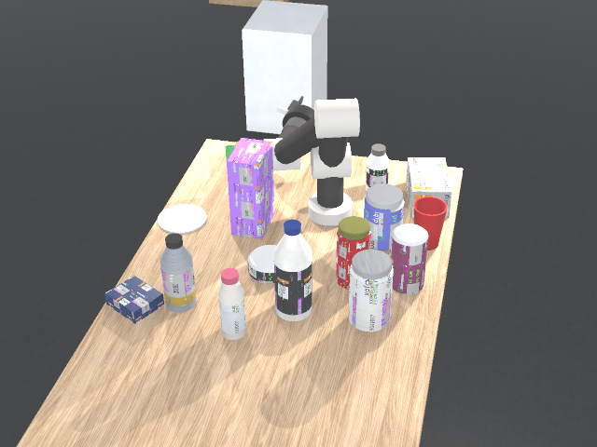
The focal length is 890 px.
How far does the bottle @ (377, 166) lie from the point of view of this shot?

around 1.89 metres

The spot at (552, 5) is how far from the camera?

around 4.57 metres

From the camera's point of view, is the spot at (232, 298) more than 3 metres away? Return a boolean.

false

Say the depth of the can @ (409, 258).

around 1.61 metres

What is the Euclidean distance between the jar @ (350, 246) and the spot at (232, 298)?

around 0.24 metres

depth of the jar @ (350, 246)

around 1.61 metres

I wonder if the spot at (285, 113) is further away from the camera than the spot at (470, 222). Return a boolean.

false

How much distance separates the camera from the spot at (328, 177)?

around 1.79 metres

